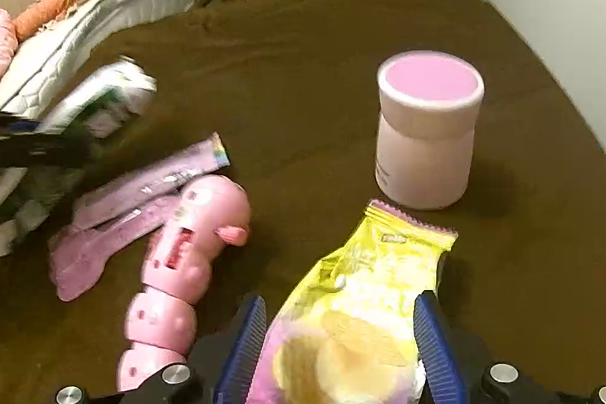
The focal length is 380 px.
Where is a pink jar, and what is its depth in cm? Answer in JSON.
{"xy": [427, 131], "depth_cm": 15.1}
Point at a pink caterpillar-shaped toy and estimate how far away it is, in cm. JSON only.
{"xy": [181, 281], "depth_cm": 14.3}
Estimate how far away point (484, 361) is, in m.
0.08
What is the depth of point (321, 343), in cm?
13.4
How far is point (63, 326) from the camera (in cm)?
15.8
